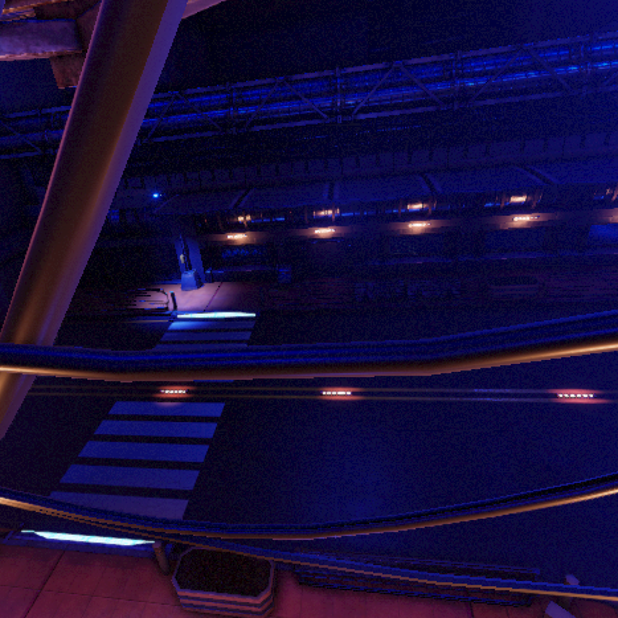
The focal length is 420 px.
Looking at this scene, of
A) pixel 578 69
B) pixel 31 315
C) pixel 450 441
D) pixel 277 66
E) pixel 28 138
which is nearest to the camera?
pixel 31 315

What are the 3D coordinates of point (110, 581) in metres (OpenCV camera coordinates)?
(-4.91, 6.70, 10.05)

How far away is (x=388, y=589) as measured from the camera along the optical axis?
970cm

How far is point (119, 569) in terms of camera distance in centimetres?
1030

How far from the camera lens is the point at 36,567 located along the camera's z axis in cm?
1040

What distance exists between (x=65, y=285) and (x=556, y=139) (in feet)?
79.6

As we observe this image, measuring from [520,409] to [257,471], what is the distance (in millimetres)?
8970

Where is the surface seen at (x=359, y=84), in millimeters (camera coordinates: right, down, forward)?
(2230, -10399, 19765)

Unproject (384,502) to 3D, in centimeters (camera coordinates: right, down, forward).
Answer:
(202, 532, 1197)

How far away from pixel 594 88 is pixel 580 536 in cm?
1731

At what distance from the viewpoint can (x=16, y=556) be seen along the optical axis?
10.7m

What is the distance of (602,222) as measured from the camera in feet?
76.0

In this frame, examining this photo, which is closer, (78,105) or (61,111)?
(78,105)

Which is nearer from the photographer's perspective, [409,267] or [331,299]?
[331,299]

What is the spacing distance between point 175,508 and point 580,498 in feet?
40.3

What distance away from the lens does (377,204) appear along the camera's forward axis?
2293 centimetres

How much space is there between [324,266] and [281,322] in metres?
5.78

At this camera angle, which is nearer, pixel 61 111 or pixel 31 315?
pixel 31 315

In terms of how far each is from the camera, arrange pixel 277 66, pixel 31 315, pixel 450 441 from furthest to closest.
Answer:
pixel 277 66, pixel 450 441, pixel 31 315

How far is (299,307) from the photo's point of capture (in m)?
22.0

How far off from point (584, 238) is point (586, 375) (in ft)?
33.1

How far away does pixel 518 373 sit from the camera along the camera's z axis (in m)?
16.6

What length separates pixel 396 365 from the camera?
1.12m
